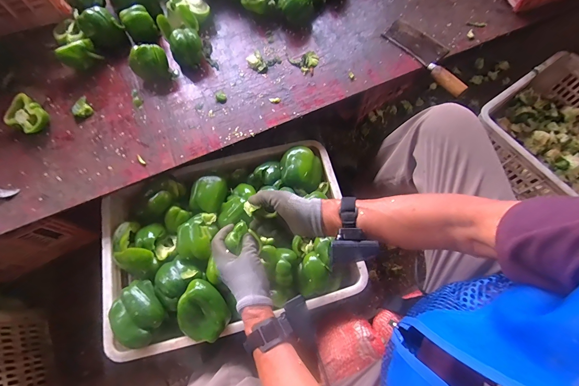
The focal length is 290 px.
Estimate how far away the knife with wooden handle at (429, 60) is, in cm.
71.5
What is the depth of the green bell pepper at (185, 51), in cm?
66.9
